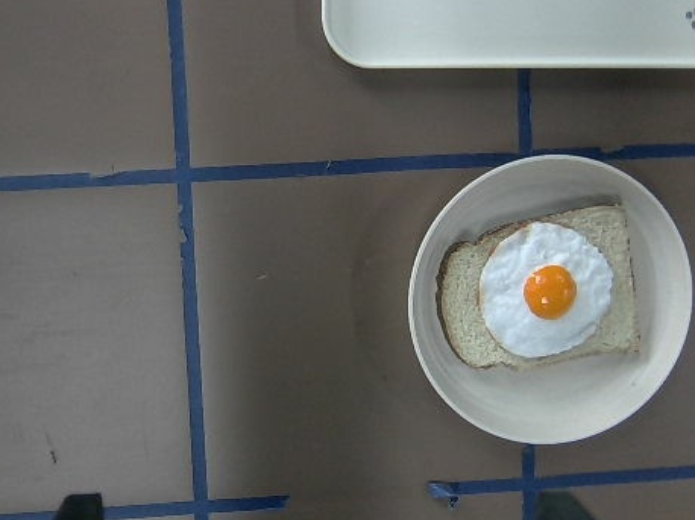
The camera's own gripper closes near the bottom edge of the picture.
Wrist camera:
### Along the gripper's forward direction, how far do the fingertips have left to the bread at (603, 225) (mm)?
I'd say 330 mm.

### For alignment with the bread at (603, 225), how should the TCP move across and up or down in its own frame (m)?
You'd move 0.22 m right and 0.04 m up.

